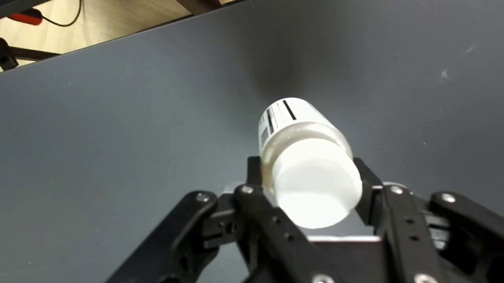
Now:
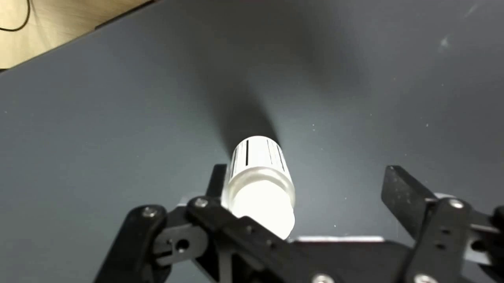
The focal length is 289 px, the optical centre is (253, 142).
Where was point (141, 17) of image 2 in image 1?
[193, 20]
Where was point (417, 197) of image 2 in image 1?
on the gripper
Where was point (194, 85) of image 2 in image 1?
[227, 81]
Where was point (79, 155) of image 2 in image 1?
[119, 128]
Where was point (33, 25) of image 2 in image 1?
[80, 23]
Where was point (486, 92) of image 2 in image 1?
[479, 122]
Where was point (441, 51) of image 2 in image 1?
[441, 81]
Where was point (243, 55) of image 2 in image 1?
[271, 62]
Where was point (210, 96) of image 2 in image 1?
[239, 93]
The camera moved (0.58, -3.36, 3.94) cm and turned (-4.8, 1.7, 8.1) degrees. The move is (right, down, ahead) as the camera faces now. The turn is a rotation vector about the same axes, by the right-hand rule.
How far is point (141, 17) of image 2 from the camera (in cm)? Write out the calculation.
Same point in image 1: (193, 20)
Lens distortion: small
With the camera's turn undone = (193, 20) rotated by (4.8, -1.7, -8.1) degrees = (162, 0)
Shift in x = 162 − 141 = 21 px
Pixels from centre = 162 − 253 = -91 px
Depth = (focal length × move right − pixels from centre × move ahead) ÷ shift = (289 × 0.58 − (-91) × 3.94) ÷ 21 = (167.62 − (-358.54)) ÷ 21 = 526.16 ÷ 21 = 25.1 cm
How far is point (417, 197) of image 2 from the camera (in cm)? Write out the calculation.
Same point in image 1: it moves with the camera, so can't triangulate
Estimated depth ≈ 12.8 cm
